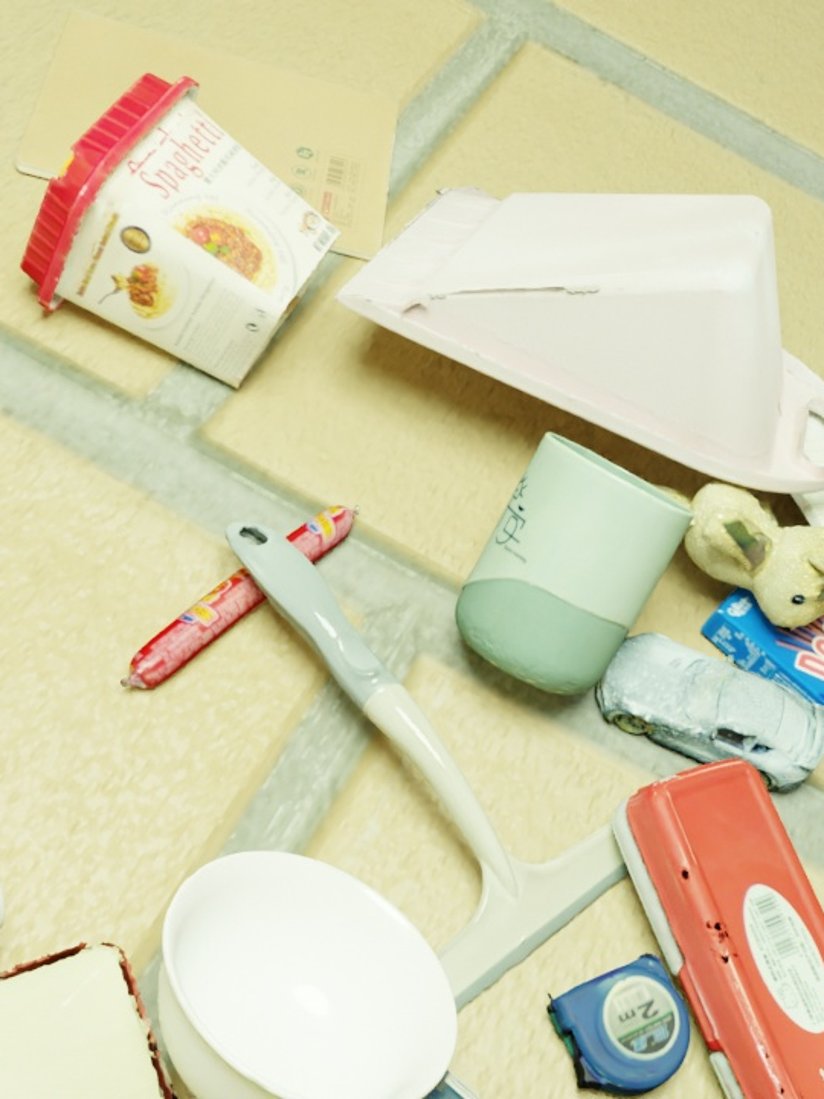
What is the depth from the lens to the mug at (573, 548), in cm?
68.9
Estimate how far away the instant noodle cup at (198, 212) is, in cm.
72.7
